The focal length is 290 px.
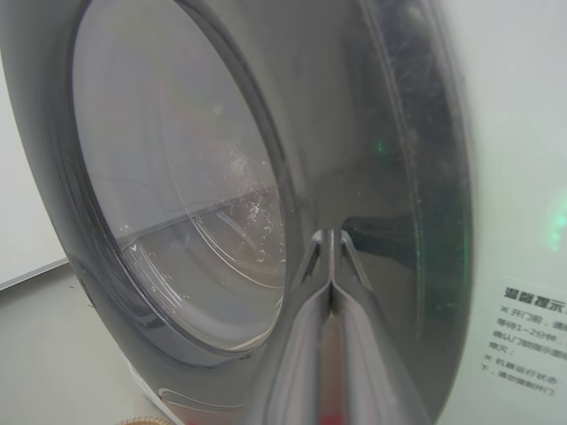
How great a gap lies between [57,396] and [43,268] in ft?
1.60

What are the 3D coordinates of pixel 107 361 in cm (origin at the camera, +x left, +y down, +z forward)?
(39.8, 33.7, 65.9)

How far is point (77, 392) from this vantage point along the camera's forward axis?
58.3cm

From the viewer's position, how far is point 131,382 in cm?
59.1

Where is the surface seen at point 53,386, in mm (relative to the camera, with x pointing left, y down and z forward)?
(478, 360, 602)

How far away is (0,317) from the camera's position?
0.83 meters

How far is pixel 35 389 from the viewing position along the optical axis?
1.950ft

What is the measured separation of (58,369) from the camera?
2.120ft

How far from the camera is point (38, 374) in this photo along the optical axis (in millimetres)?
632

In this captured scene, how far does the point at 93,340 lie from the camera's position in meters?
0.73

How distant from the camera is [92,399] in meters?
0.56

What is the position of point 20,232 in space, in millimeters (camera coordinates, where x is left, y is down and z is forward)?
(739, 59, 870)

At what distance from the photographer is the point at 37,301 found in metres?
0.91

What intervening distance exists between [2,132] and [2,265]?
0.36 meters
